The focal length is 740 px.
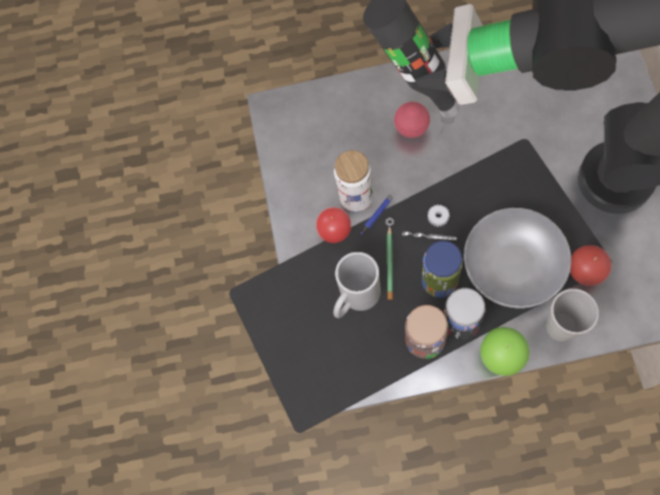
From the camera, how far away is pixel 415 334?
116.5cm

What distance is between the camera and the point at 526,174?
4.458ft

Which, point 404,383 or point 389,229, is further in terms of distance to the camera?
point 389,229

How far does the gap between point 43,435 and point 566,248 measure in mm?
1588

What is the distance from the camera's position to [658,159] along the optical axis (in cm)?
115.4

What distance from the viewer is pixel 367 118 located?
142.8 centimetres

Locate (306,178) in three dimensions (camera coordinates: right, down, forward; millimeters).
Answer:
(-43, -129, 1398)

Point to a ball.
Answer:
(411, 120)

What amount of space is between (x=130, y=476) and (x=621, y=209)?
1.491m

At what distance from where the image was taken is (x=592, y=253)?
4.055ft

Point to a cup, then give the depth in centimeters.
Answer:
(571,315), 125.5 centimeters

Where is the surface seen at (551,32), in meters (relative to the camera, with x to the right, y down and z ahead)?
(0.267, -0.260, 0.895)

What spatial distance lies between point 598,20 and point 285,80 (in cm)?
164.5

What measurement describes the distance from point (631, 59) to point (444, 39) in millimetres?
568

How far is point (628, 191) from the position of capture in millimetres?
1292

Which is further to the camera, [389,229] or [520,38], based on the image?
[389,229]

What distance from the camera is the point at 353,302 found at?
126.2 centimetres

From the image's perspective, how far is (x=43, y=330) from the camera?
2.235 meters

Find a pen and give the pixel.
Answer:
(376, 213)

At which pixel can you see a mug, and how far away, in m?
[357,279], 1.320 m

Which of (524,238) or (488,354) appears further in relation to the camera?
(524,238)
